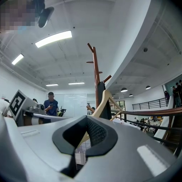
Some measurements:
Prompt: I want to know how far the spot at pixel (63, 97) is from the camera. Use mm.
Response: About 4630 millimeters

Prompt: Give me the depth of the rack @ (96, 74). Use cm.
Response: About 34.5 centimeters

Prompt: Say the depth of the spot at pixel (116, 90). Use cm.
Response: About 560.3 centimeters

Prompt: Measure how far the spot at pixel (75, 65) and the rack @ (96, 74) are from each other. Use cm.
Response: About 336.7 centimeters

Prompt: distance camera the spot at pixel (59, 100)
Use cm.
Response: About 450.7 centimeters

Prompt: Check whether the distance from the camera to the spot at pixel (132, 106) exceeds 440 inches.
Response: No

